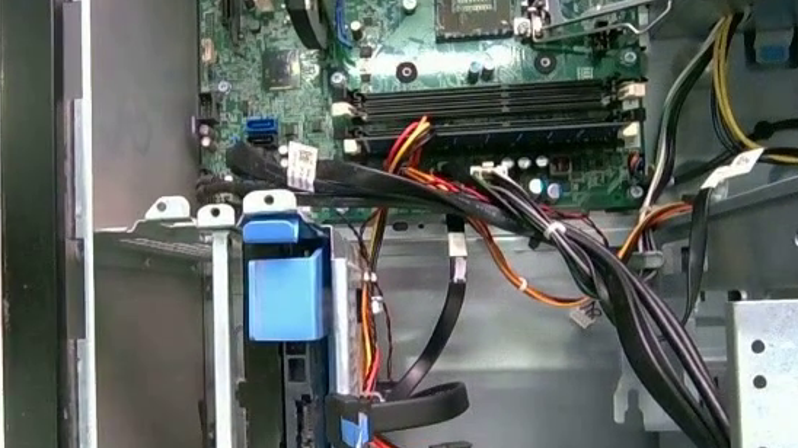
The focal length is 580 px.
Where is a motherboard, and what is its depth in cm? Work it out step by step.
Position in the image: (342, 35)
Edges: (201, 70), (644, 70)
Size in the image = 644 - 201 = 443 px
Actual size: about 24.4 cm
Depth = focal length * actual size / size in the image = 580 * 24.4 / 443 = 31.9 cm
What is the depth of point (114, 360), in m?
0.23
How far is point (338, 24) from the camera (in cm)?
31.2
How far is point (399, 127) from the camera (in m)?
0.32
